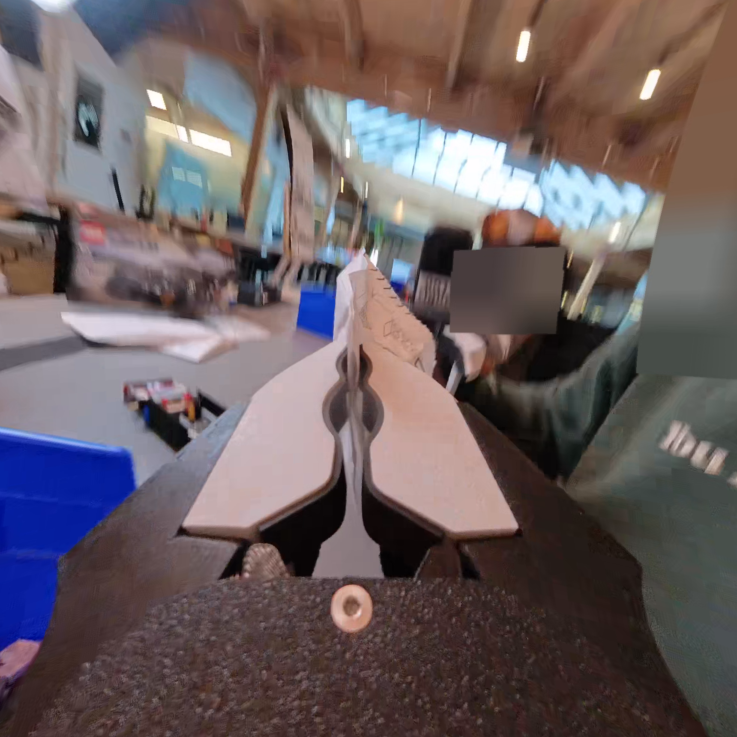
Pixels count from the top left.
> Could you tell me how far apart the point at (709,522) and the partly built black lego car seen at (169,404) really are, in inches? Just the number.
16.7
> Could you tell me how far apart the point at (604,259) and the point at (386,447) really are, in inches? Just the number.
239.5
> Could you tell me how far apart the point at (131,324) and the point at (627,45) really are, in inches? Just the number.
190.2
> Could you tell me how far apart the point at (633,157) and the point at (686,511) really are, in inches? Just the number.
237.1
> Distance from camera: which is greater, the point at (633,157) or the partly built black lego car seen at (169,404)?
point at (633,157)
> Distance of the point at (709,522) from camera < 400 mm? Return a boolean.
true
